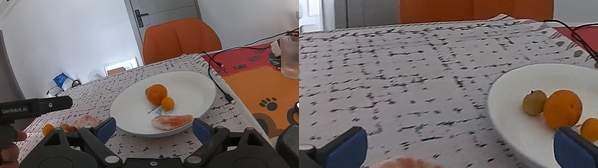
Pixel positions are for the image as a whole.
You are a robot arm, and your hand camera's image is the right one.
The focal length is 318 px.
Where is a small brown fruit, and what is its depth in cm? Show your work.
Pixel: (534, 102)
Edges: (529, 115), (538, 90)
Apparent span = sqrt((538 - 529)^2 + (115 - 90)^2) = 27 px
True span: about 2.8 cm
Distance from the camera = focal length * true span / apparent span = 318 * 2.8 / 27 = 33.0 cm
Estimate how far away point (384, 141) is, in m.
0.28
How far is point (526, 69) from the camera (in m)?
0.37
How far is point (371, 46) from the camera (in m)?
0.46
